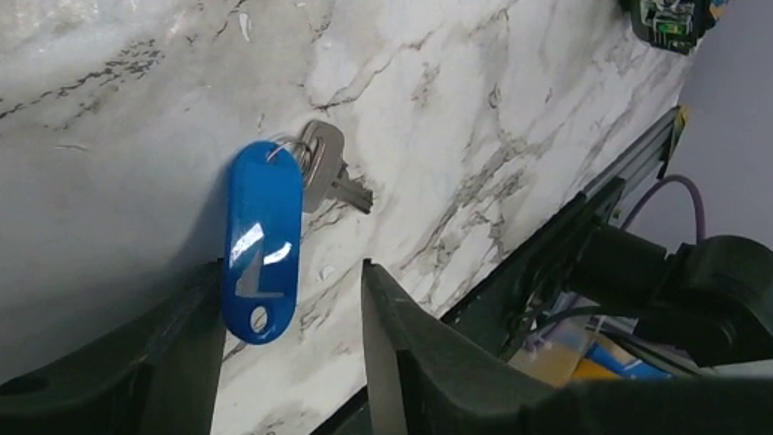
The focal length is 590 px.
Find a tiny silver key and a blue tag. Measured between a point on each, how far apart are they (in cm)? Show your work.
Tiny silver key: pixel (328, 180), depth ≈ 17.1 cm
Blue tag: pixel (264, 203), depth ≈ 13.9 cm
Difference across the image ≈ 1.7 cm
Depth difference = 17.1 − 13.9 = 3.2 cm
Total distance = √(difference across the image² + depth difference²) = √(1.7² + 3.2²) = 3.6 cm
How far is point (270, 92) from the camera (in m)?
0.140
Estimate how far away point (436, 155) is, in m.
0.224
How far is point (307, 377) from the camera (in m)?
0.218
